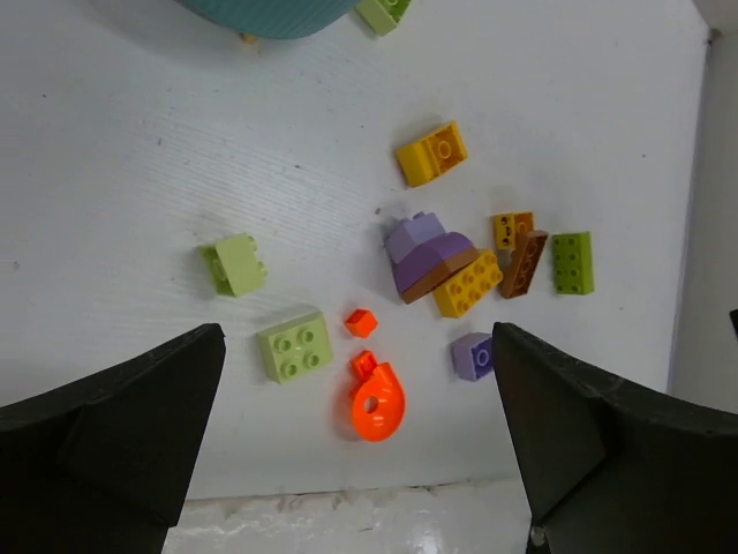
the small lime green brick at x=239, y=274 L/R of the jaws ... Left.
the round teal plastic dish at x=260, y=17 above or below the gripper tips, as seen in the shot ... Above.
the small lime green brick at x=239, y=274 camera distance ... 10 inches.
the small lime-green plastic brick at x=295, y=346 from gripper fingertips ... 6 inches.
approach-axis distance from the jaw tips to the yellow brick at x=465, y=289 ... 6 inches.
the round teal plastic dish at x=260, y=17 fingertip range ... 7 inches.
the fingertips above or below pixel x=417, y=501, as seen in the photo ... Above.
